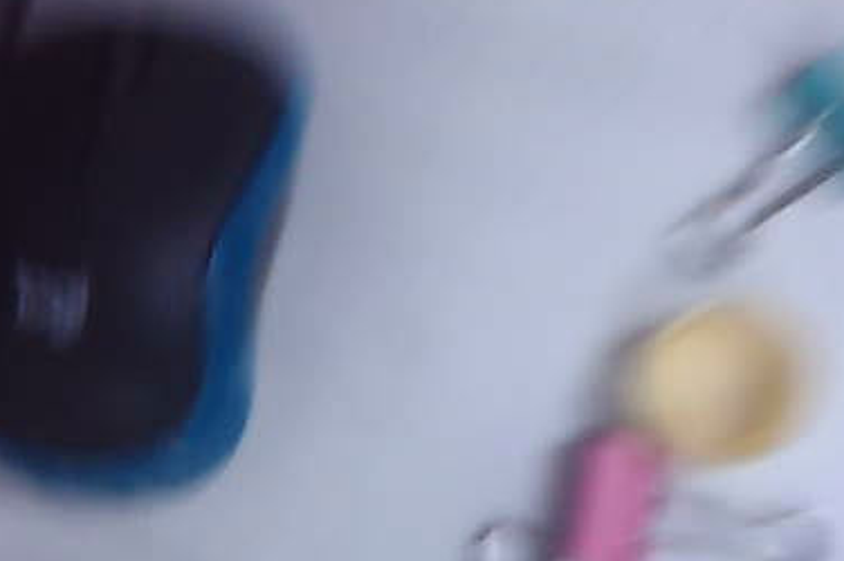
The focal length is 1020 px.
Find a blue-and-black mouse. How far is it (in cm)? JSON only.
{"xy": [113, 194], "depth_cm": 16.3}
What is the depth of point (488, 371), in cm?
19.6
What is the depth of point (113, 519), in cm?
19.1
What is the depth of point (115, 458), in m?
0.166
